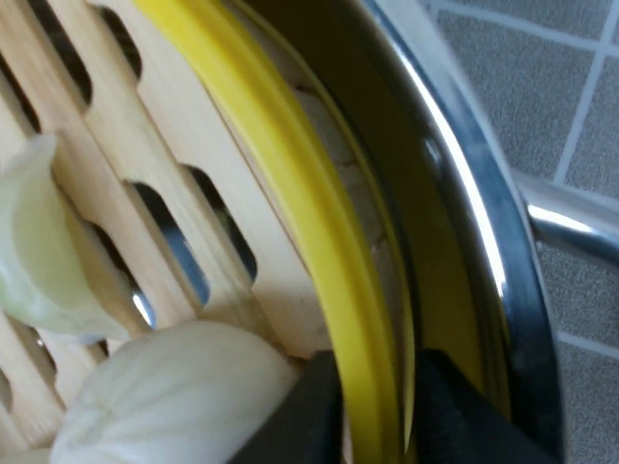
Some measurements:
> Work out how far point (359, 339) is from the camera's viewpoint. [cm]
approximately 9 centimetres
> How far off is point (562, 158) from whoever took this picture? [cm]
approximately 16 centimetres
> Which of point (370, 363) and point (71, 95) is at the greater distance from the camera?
point (71, 95)
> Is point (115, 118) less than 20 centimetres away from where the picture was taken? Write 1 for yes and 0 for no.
1
